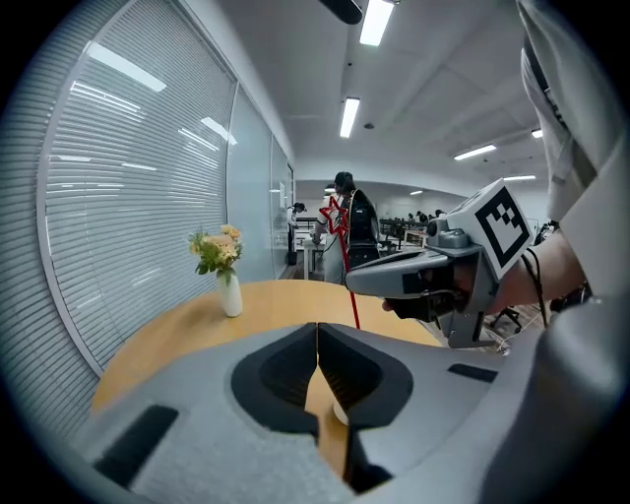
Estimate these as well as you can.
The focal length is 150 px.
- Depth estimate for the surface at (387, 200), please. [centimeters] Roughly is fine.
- Somewhere near 414 cm.
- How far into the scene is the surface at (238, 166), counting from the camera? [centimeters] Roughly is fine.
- Close to 112 cm.
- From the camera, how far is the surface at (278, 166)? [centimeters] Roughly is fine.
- It's 225 cm away.
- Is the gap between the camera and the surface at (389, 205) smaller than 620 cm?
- yes
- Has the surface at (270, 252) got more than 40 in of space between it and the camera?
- yes
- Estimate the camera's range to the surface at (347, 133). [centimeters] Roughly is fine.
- 241 cm, roughly.
